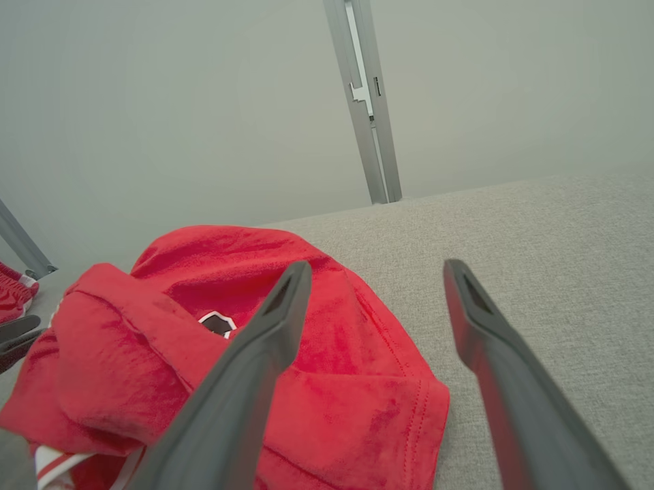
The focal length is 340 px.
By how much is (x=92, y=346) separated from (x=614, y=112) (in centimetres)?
85.0

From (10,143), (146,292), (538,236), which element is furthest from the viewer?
(10,143)

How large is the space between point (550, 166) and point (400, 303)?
1.985 feet

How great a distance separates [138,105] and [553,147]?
876mm

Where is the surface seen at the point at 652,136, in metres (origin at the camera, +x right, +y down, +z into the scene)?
(0.653, -0.220, 0.589)

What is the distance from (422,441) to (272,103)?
68.0 cm

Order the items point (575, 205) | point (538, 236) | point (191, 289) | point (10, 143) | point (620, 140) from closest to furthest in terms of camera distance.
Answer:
point (191, 289)
point (538, 236)
point (575, 205)
point (620, 140)
point (10, 143)

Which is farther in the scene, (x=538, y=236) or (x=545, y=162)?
(x=545, y=162)

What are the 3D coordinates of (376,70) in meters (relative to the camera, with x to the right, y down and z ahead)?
(0.097, -0.338, 0.639)

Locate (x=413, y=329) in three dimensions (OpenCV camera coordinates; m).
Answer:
(0.066, 0.063, 0.247)

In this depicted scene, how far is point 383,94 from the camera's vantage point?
0.658 m

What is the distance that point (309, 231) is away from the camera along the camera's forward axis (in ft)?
1.463

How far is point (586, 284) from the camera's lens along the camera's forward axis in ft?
0.772

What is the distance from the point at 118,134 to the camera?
2.597 feet

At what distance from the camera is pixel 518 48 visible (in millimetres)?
568

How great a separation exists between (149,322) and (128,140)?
0.742m

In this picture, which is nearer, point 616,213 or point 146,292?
point 146,292

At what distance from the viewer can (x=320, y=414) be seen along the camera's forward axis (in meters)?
0.182

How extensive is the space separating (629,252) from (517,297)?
4.32 inches

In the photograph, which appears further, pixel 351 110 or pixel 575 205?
pixel 351 110

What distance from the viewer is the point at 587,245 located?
0.885 ft

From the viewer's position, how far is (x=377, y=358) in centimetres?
23.1

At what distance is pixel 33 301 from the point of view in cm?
49.6
